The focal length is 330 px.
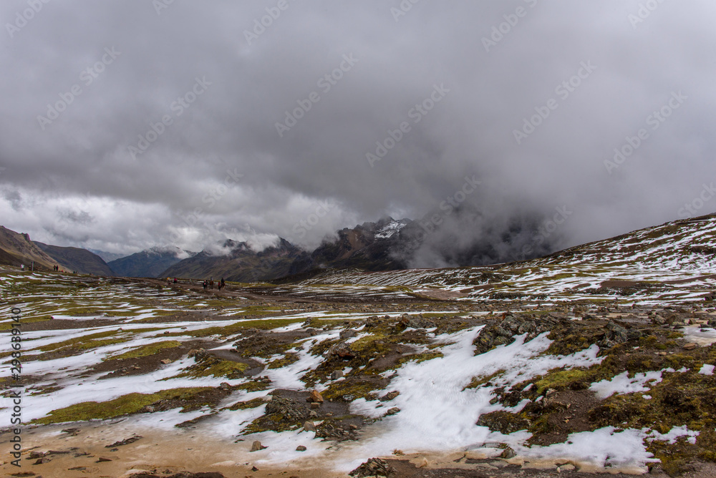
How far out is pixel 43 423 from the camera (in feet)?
60.4

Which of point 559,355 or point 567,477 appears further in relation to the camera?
point 559,355

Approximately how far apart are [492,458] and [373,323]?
23549 millimetres

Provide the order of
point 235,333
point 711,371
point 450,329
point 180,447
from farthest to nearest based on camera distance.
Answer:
point 235,333, point 450,329, point 180,447, point 711,371

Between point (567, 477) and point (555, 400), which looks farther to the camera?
point (555, 400)

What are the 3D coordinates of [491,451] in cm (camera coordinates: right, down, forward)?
(425, 675, 1056)

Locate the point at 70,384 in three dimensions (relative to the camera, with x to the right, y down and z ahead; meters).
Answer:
(-23.30, 11.81, 26.91)

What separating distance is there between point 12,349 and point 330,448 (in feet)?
179

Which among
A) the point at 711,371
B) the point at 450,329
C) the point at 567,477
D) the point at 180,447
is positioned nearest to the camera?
the point at 567,477

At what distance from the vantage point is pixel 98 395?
22.9 metres

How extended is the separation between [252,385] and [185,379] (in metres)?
7.18

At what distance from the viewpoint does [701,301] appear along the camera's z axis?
196 feet

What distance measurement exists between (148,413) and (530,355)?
21070mm

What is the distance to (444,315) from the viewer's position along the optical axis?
55.4m

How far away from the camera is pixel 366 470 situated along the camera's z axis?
390 inches

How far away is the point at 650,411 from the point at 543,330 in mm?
8078

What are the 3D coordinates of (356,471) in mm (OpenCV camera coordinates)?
(-32, 7003, 10008)

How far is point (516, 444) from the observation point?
34.8ft

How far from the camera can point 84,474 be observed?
38.2 ft

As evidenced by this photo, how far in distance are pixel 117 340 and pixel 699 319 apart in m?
60.2

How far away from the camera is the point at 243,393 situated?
69.0 ft

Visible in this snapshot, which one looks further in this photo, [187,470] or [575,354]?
[575,354]

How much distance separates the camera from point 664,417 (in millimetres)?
9477
